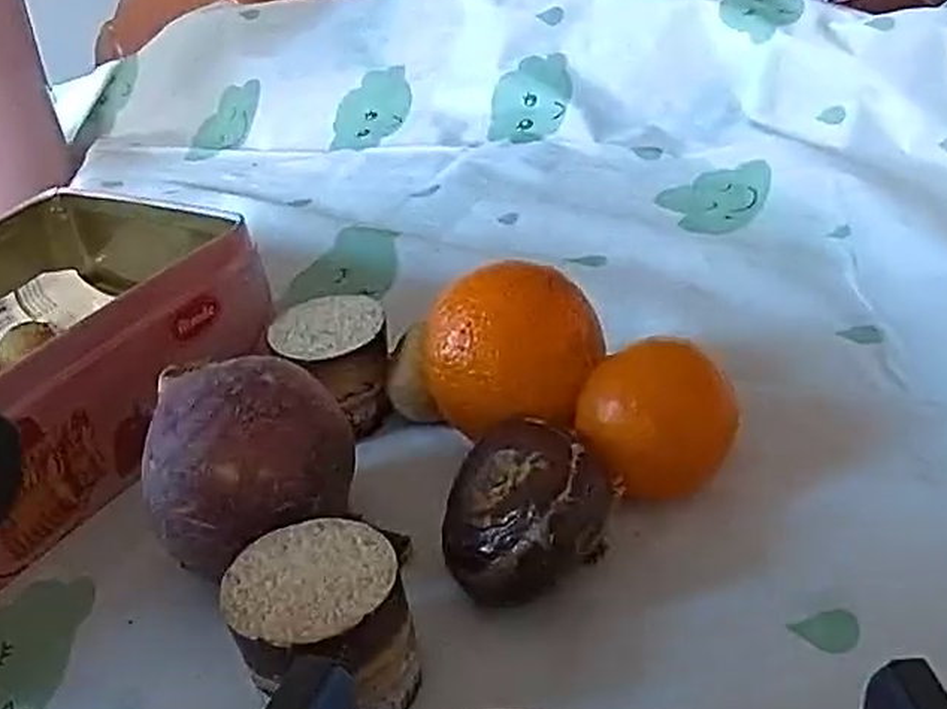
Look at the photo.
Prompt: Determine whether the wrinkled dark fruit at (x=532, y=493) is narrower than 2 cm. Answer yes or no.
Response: No.

